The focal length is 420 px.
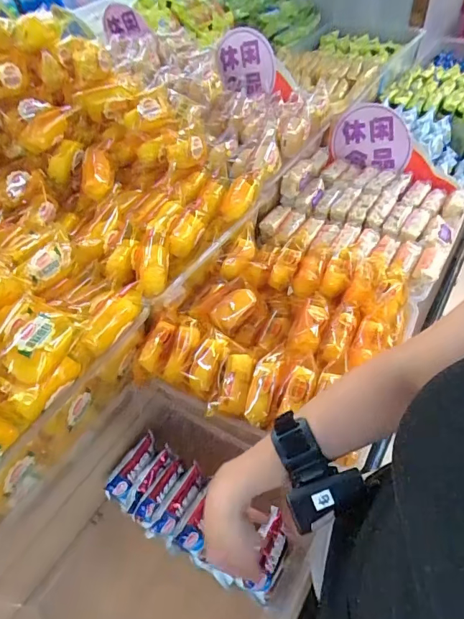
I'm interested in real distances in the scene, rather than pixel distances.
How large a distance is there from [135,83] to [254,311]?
1.445 ft

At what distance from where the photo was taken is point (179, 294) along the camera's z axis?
1.976ft

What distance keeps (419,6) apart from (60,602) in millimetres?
1868

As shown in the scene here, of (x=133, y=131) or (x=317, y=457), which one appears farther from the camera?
(x=133, y=131)

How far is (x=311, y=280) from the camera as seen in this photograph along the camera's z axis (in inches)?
24.12

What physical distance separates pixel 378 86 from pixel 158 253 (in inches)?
35.00

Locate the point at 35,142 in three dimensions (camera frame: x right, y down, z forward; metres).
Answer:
(-0.290, -0.246, 0.624)

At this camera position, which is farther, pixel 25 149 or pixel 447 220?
pixel 447 220

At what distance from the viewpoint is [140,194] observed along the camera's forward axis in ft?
2.222

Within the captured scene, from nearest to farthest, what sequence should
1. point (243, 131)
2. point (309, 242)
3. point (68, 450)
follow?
point (68, 450)
point (309, 242)
point (243, 131)

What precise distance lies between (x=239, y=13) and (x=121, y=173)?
68.2 centimetres

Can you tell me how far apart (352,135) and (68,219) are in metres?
0.604

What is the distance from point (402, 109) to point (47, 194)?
0.938 m

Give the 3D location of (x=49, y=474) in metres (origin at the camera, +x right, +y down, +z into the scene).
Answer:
(-0.223, 0.201, 0.517)

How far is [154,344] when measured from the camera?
21.68 inches

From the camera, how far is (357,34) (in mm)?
1575

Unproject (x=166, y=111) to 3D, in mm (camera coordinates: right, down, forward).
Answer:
(-107, -326, 697)

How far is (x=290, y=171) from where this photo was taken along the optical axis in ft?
2.562

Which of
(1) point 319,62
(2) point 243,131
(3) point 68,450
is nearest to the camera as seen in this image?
(3) point 68,450

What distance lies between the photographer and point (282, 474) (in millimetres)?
398

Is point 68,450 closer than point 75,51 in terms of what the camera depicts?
Yes

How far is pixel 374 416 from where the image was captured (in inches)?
14.73

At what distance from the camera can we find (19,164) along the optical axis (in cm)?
63.3
